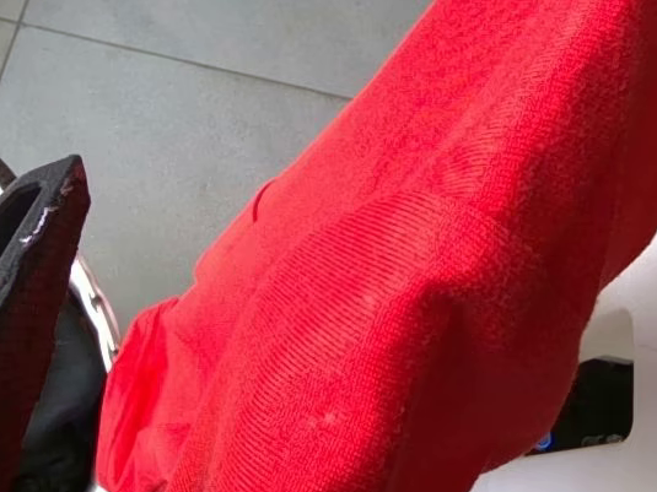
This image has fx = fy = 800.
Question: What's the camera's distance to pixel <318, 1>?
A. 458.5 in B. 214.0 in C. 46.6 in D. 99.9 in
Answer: C

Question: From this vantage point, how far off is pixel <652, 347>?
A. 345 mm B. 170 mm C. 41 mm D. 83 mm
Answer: A

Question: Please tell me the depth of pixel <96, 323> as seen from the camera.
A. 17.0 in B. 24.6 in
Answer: B

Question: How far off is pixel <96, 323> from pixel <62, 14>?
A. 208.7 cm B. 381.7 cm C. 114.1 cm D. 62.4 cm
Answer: D

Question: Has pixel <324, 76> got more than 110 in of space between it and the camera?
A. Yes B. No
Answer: B

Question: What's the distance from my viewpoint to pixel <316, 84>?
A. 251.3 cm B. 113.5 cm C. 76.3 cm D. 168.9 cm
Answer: B

